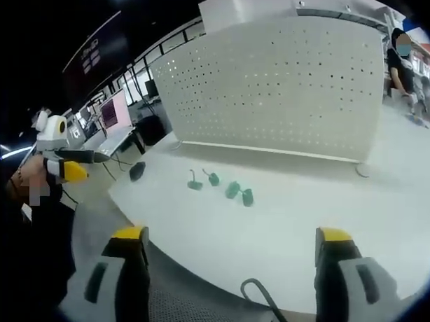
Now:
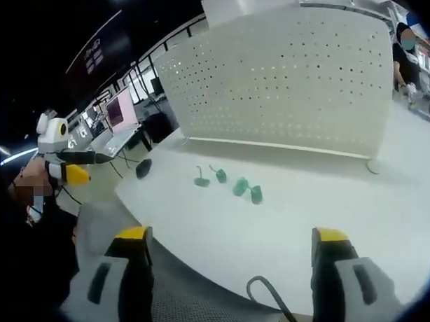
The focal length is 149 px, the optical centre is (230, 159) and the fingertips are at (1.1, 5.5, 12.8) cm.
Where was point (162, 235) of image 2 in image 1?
[156, 238]
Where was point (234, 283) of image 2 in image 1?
[228, 284]
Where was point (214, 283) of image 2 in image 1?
[210, 284]
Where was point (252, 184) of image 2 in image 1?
[244, 187]
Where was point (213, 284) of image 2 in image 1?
[209, 285]
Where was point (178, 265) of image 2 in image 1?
[174, 267]
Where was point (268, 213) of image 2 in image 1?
[260, 217]
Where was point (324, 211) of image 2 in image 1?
[316, 214]
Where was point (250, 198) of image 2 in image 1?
[241, 201]
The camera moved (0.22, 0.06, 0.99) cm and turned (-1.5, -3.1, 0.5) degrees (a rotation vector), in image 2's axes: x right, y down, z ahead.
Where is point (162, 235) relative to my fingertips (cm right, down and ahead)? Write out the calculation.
Same point in image 1: (156, 238)
Lens distortion: too large to triangulate
Depth by eye ≈ 28.5 cm
Right of the camera ≈ -15.8 cm
Down from the camera ≈ 17.6 cm
Offset = (right, down, depth) − fingertips = (-15.8, 17.6, 28.5) − (1.1, 5.5, 12.8) = (-16.9, 12.1, 15.7) cm
Between the fingers? no
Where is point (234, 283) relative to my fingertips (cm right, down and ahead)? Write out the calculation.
Same point in image 1: (228, 284)
Lens distortion: too large to triangulate
Depth by eye ≈ 18.0 cm
Right of the camera ≈ 0.6 cm
Down from the camera ≈ 20.2 cm
Offset = (right, down, depth) − fingertips = (0.6, 20.2, 18.0) − (1.1, 5.5, 12.8) = (-0.5, 14.7, 5.2) cm
Between the fingers? no
